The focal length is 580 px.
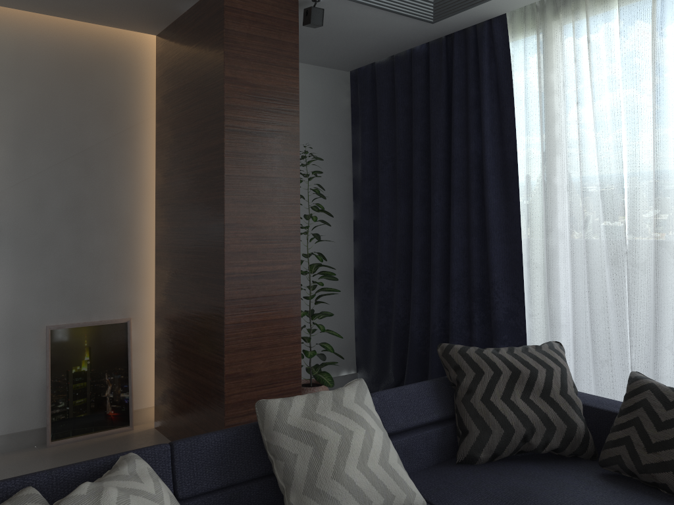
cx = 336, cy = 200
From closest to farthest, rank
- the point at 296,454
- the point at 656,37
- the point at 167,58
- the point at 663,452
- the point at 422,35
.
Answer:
the point at 296,454
the point at 663,452
the point at 656,37
the point at 167,58
the point at 422,35

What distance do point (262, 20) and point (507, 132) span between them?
1592mm

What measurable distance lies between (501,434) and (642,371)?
43.2 inches

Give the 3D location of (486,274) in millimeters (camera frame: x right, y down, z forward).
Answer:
(950, 471, 3703)

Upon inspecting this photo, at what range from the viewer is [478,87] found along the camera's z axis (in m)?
3.76

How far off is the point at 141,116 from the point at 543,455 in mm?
3078

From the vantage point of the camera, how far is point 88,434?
3536 mm

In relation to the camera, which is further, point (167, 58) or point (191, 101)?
point (167, 58)

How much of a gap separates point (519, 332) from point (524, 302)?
187mm

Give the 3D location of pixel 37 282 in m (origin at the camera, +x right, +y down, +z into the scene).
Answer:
(-1.79, 0.49, 3.47)

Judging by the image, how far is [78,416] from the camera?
3.52 meters

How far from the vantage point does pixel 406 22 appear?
12.0 feet

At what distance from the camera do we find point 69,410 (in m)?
3.50

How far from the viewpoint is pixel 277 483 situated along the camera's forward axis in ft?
6.32

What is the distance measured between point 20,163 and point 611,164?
3.36 m

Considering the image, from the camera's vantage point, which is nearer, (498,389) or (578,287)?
(498,389)

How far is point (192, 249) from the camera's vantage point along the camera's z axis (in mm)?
3270

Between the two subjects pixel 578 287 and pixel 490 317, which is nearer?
pixel 578 287

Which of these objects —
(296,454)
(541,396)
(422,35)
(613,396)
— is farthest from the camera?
(422,35)

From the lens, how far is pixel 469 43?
377 cm

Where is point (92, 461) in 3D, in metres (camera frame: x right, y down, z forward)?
(-0.69, 0.74, 1.65)

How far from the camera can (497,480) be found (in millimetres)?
2137

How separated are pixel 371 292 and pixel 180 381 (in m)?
1.71
